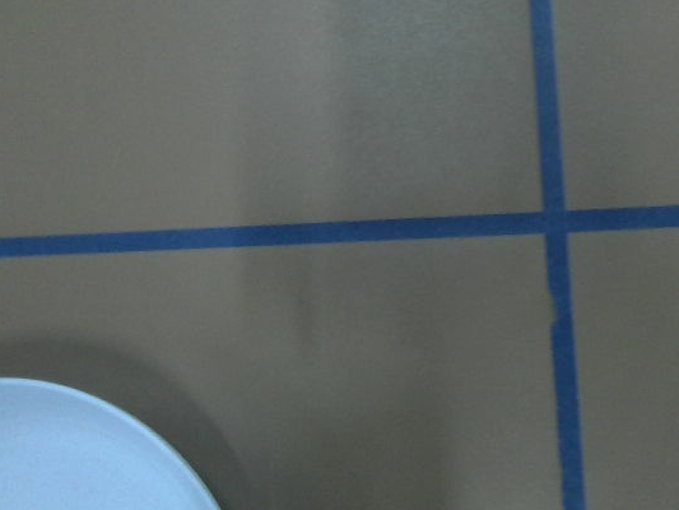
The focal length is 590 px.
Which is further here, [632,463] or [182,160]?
[182,160]

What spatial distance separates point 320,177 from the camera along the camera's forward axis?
0.921ft

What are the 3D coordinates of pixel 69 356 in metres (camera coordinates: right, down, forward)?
(-0.132, 0.049, 0.293)

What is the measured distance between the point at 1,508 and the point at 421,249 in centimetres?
23.6

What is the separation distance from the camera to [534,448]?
10.12 inches

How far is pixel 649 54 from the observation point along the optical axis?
0.860 feet

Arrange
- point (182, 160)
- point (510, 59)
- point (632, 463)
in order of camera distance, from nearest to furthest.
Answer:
point (632, 463) < point (510, 59) < point (182, 160)

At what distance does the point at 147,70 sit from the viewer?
0.30 metres

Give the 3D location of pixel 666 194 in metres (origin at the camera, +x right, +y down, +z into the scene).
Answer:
(0.146, -0.027, 0.257)

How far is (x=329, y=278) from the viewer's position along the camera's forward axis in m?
0.28

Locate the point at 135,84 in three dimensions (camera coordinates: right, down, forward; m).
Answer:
(-0.101, -0.085, 0.298)

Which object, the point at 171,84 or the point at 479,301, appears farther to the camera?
the point at 171,84

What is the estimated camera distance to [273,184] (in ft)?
0.93

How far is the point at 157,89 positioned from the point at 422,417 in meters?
0.20

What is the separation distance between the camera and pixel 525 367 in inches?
10.25

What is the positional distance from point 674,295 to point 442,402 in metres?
0.11

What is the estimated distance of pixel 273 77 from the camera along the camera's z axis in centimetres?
28.8

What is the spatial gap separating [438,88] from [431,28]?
1.16 inches

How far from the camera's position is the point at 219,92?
291 mm

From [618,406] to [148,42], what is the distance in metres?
0.28

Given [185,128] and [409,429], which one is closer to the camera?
[409,429]

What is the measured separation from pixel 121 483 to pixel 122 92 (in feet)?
0.62

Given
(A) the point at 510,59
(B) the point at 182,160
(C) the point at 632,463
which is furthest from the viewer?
(B) the point at 182,160
